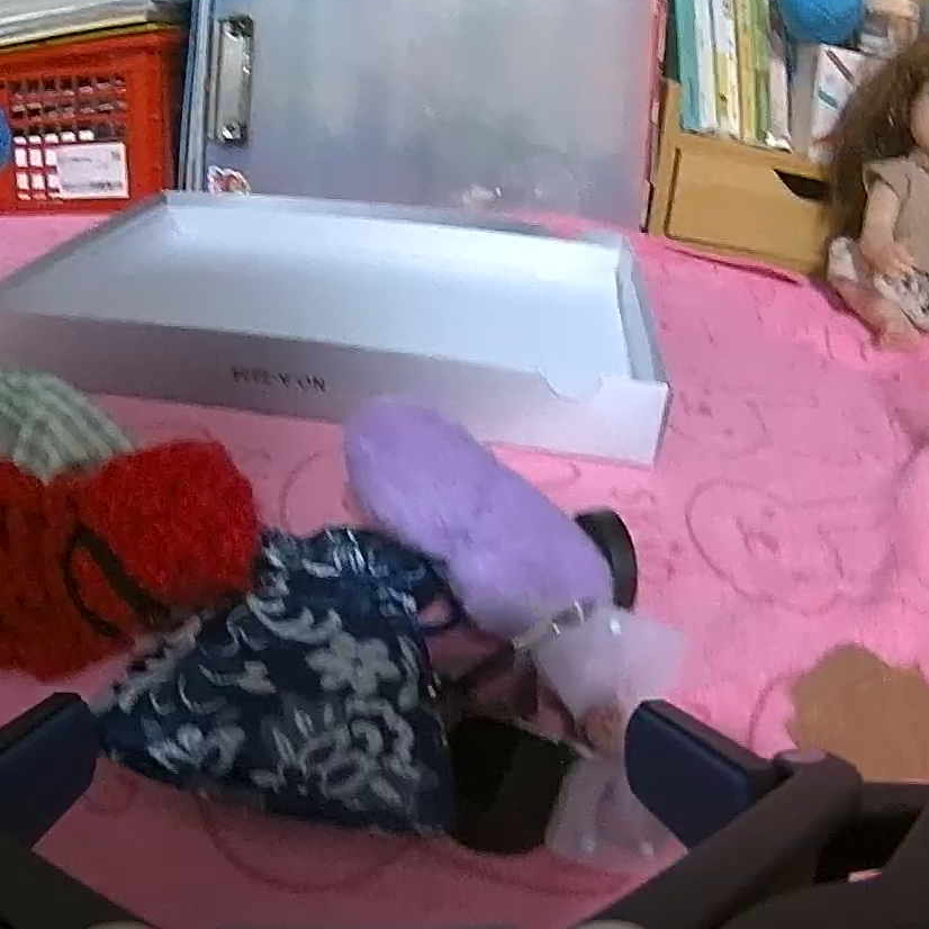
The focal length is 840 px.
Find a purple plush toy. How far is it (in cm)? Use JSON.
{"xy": [519, 560], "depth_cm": 19.7}
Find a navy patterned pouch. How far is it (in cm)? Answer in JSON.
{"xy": [294, 702], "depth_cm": 16.9}
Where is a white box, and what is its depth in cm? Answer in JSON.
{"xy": [287, 306], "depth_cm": 42.2}
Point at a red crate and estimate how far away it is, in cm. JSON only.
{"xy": [106, 93], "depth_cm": 56.5}
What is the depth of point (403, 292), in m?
0.447
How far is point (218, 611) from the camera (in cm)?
19.1
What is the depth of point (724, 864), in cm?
6.6
